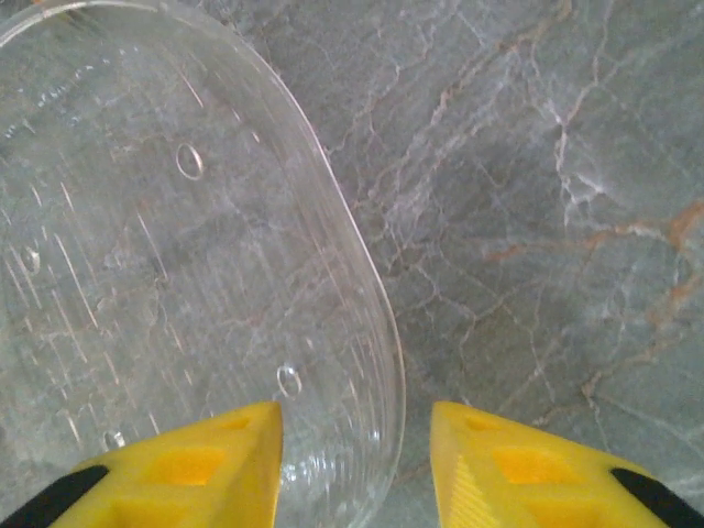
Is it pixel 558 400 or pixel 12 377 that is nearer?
pixel 558 400

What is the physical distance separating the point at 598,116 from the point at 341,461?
0.333ft

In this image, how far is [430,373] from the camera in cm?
10.3

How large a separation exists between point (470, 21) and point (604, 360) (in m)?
0.08

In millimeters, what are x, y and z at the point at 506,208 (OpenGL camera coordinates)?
(33, 11, -93)

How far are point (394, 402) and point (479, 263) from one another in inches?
1.59

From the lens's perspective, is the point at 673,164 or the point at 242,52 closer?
the point at 673,164

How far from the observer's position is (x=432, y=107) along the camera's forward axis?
0.10 metres

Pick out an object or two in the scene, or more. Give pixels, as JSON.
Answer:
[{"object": "clear plate", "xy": [165, 253]}]

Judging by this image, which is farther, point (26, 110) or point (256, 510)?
point (26, 110)

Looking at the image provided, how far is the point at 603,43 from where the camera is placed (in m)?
0.08

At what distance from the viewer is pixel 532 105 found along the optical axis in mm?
89

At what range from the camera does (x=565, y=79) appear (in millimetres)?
87

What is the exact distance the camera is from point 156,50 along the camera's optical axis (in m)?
0.11

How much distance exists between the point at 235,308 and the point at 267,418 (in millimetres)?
42

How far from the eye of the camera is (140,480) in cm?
6.2

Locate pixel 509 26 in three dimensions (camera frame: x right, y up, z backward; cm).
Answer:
(3.2, 4.8, -8.8)

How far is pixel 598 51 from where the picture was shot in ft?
0.28
